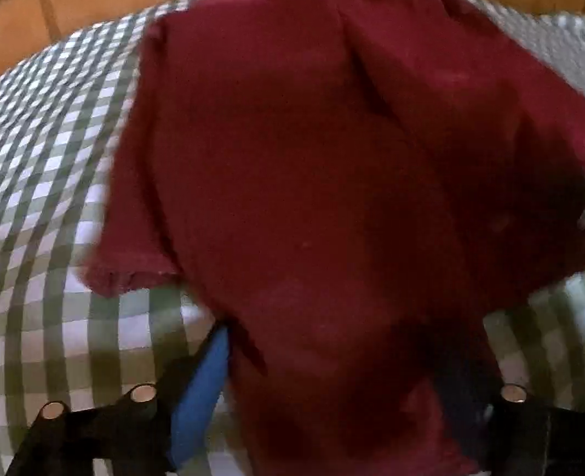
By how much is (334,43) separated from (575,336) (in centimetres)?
21.9

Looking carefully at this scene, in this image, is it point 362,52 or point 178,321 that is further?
point 362,52

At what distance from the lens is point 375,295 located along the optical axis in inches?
4.03

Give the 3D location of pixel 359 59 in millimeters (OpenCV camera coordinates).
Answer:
(38, -108, 181)

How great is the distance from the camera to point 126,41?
0.319 m

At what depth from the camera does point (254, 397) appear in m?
0.097

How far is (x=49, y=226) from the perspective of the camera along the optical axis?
15.6 centimetres

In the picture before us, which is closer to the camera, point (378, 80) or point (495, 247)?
point (495, 247)

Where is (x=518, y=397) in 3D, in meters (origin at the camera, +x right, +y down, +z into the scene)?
(0.050, 0.036, 0.058)

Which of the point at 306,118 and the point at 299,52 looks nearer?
the point at 306,118

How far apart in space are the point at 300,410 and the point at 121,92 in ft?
0.883

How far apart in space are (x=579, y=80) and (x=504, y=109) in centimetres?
33.1

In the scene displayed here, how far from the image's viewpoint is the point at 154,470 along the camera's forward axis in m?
0.047

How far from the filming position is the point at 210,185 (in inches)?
5.17

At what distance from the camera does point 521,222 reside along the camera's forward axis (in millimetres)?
118

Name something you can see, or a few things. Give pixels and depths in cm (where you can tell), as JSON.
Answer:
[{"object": "green-and-white checked cloth", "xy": [1, 217]}, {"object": "dark red T-shirt", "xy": [330, 162], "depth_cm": 13.3}]

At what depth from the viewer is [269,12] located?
0.795 ft

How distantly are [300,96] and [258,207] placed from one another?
7.6cm
